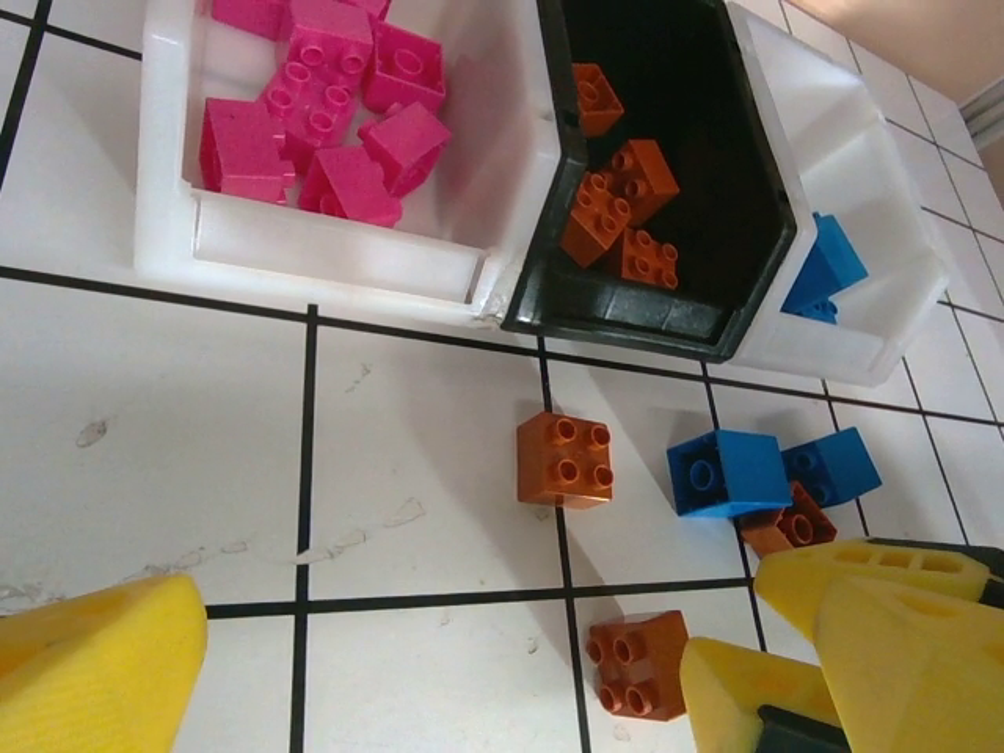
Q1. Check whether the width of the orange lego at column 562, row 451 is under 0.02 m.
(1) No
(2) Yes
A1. (1)

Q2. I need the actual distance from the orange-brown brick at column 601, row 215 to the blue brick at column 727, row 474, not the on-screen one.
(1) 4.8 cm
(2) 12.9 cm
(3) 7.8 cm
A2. (2)

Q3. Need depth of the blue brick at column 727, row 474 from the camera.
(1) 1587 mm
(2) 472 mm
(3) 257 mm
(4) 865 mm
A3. (3)

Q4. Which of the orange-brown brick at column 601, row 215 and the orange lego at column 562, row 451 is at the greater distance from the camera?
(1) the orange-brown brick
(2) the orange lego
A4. (1)

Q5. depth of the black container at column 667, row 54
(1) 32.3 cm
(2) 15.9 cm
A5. (1)

